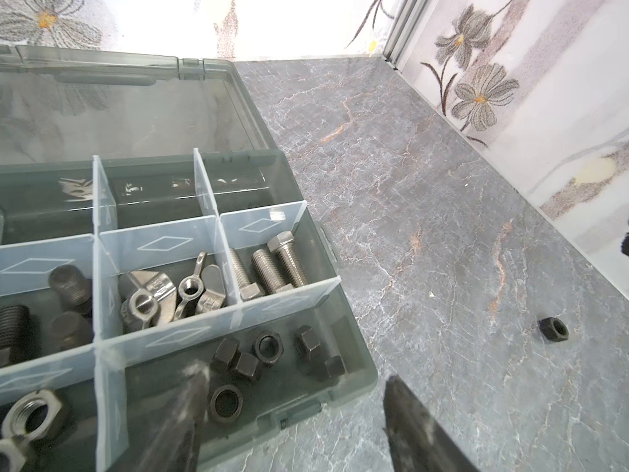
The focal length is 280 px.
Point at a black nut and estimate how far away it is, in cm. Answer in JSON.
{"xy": [268, 346], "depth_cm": 20.7}
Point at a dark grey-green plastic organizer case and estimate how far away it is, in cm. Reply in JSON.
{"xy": [105, 162], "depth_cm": 20.5}
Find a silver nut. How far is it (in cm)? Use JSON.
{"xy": [36, 399], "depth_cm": 15.3}
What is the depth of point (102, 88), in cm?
30.7
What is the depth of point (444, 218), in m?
0.348
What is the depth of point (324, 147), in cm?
36.0
